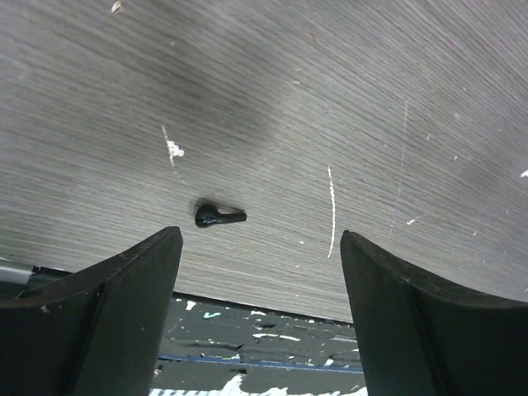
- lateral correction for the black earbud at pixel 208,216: 3.2 cm left.
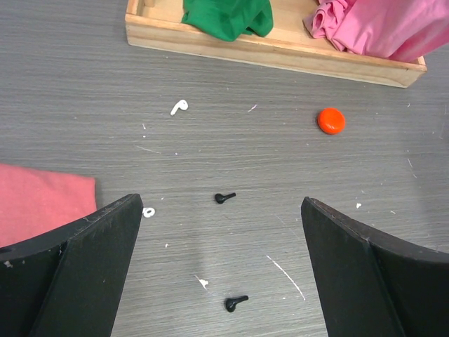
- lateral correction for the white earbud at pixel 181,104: 6.9 cm left.
